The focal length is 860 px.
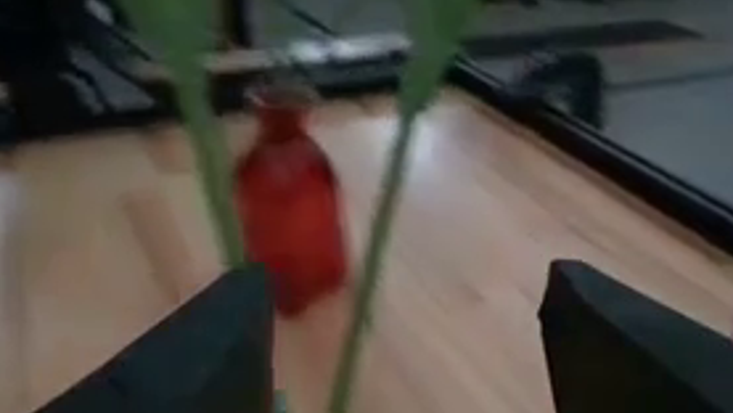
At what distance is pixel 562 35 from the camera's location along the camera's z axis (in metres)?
3.680

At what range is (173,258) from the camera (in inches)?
19.45

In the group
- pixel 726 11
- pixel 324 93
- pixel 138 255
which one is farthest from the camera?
pixel 726 11

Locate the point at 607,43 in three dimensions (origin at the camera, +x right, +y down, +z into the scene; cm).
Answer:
(100.4, -68.4, 360.1)

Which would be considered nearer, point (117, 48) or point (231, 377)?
point (231, 377)

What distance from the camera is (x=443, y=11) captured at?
7.80 inches

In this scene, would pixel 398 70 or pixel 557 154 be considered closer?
pixel 557 154

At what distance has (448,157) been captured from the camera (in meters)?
0.628

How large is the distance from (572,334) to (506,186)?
491 mm

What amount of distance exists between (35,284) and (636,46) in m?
3.430

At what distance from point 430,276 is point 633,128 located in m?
2.469

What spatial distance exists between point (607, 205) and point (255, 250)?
9.82 inches

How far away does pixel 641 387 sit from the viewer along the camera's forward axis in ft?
0.268

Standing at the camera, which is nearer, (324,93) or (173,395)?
(173,395)

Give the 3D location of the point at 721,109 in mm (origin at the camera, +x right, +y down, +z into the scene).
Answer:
(1192, -329, 2923)

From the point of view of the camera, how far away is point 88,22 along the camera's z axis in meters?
0.664

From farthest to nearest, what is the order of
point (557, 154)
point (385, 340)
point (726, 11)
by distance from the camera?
point (726, 11)
point (557, 154)
point (385, 340)

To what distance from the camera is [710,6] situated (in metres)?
4.125

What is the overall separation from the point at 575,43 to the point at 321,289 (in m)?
3.373

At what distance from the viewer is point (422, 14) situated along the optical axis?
0.201 meters

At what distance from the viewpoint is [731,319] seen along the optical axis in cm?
44.7

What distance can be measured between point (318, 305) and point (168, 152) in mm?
244

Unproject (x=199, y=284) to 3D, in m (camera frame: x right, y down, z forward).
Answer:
(-0.091, 0.042, 0.468)
